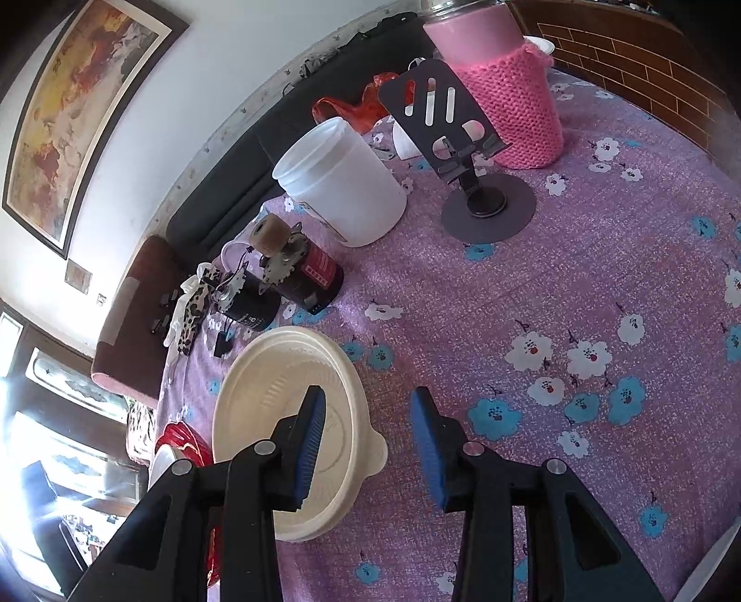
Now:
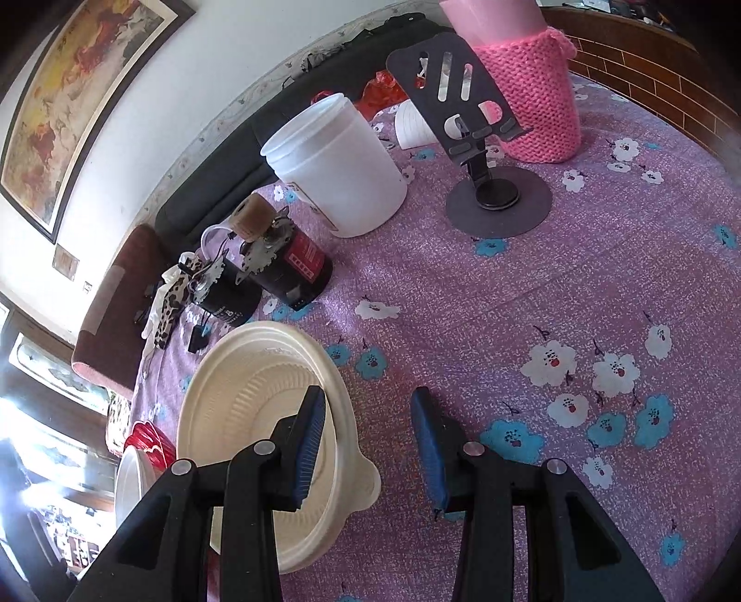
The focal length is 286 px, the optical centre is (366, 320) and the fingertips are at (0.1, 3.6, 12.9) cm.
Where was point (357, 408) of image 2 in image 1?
[369, 396]
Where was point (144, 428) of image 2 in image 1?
[176, 427]
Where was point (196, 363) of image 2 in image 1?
[223, 366]
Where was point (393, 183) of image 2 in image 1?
[393, 197]
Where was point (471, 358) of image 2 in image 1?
[462, 349]
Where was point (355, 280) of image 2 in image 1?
[364, 286]
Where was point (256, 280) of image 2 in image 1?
[276, 289]
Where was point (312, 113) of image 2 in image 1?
[316, 139]
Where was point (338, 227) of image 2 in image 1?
[346, 238]
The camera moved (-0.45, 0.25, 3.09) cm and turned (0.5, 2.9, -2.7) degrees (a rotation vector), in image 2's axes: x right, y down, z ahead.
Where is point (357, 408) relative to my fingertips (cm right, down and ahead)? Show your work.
Match in image 1: (369, 396)
Lens distortion: small
Corrected for the turn = (369, 396) rotated by (-0.5, -2.9, 2.7) degrees = (351, 398)
Parallax in y = 398 - 408 = -10 px
Pixels from centre = 398 - 320 = 78 px
Depth = (focal length * move down - pixels from centre * move ahead) / parallax = (286 * 0.25 - 78 * 3.09) / (-10) = (71.5 - 241.02) / (-10) = -169.52 / (-10) = 17.0 cm
Right of the camera ~ -0.5 cm
Down from the camera ~ 5.5 cm
Offset = (right, down, depth) - fingertips = (-0.5, 5.5, 17.0) - (0.1, 3.6, 12.9) = (-0.6, 1.9, 4.1) cm
Would the fingertips close on that exact spot? no
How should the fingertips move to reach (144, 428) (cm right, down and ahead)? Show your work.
Match in image 1: (176, 427)
Lens distortion: too large to triangulate
Estimated depth ~ 20.9 cm
Right of the camera ~ -22.6 cm
Down from the camera ~ 11.0 cm
Offset = (right, down, depth) - fingertips = (-22.6, 11.0, 20.9) - (0.1, 3.6, 12.9) = (-22.7, 7.4, 8.0) cm
Would the fingertips close on that exact spot? no
